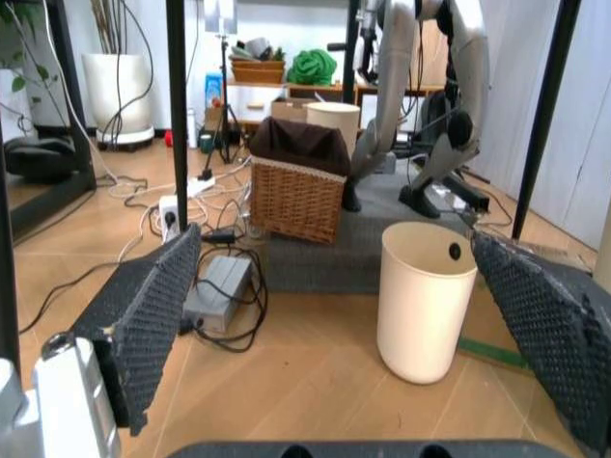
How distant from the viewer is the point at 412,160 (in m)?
2.003

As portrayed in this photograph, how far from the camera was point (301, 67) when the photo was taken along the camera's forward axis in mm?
2280

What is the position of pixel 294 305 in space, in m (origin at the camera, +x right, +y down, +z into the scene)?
(-0.034, 0.184, 1.006)

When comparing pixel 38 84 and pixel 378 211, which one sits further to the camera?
pixel 38 84

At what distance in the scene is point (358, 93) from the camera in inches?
91.69

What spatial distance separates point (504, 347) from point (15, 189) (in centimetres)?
225.0

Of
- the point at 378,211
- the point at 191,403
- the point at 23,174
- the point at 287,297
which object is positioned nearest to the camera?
the point at 191,403

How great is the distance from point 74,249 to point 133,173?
810mm

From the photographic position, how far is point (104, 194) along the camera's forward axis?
64.65 inches

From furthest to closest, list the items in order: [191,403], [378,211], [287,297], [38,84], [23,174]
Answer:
[38,84], [23,174], [378,211], [287,297], [191,403]

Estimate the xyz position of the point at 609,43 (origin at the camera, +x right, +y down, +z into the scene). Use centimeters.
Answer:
(127.3, -58.2, 131.3)

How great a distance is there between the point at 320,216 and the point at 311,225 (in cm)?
4.0

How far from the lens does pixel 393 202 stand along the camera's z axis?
1404mm

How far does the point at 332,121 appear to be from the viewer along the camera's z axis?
4.513 feet

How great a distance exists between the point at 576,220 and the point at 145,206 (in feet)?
6.787

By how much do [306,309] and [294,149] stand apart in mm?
586

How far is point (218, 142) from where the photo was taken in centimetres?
241.5

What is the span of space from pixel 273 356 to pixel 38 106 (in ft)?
9.205

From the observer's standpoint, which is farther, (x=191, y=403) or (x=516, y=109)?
(x=516, y=109)

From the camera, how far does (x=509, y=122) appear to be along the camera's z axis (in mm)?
1867

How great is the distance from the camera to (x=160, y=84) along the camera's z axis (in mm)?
2537

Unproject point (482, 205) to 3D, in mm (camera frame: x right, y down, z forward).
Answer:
(793, -78, 1399)

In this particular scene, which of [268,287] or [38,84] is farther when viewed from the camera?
[38,84]
